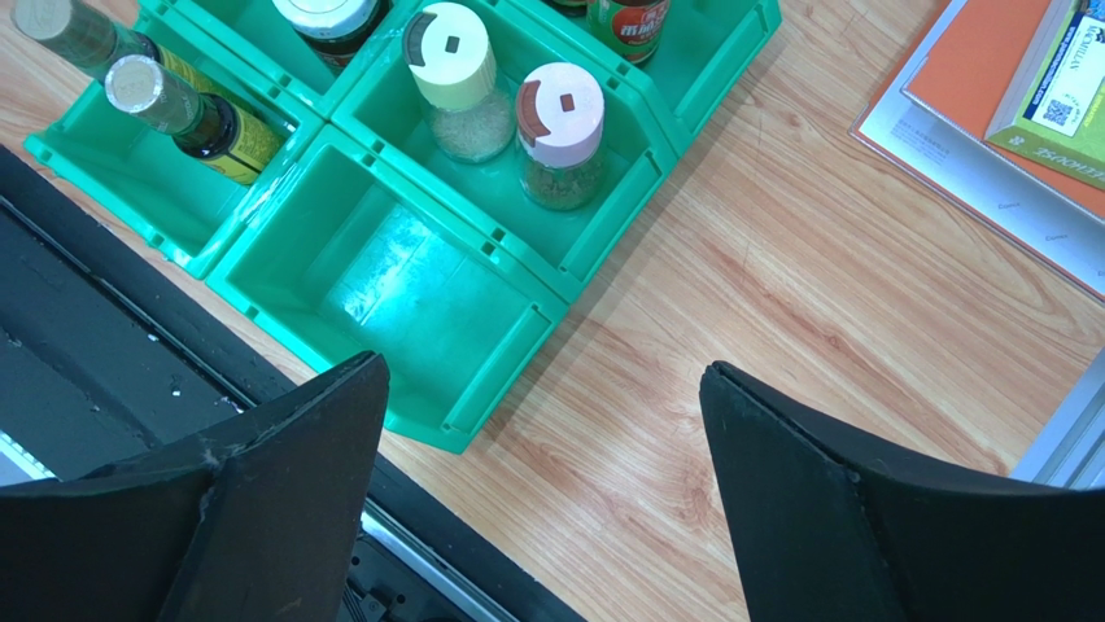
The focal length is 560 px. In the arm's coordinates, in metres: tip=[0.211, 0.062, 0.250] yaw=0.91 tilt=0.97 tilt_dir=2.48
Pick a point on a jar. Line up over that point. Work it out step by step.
Jar: at (562, 104)
Where the gripper would land: (547, 363)
Offset right in the picture ≈ 0.009 m
Offset up in the picture ≈ 0.137 m
Picture right, in the arm's axes = (cos(yaw), sin(yaw)) = (cos(0.91), sin(0.91)) = (0.614, 0.790)
Picture up, in the arm's axes = (-sin(yaw), cos(yaw)) = (-0.790, 0.614)
Move = offset right × picture right + offset up × picture up = 0.009 × (0.614, 0.790) + 0.137 × (-0.790, 0.614) = (-0.103, 0.091) m
Target = tip + move = (0.211, 0.062) + (-0.103, 0.091) = (0.108, 0.153) m
Distance to move = √((-0.103)² + 0.091²) = 0.137 m
Lined up before moving (within 0.02 m)? 0.137 ≥ 0.02, so no
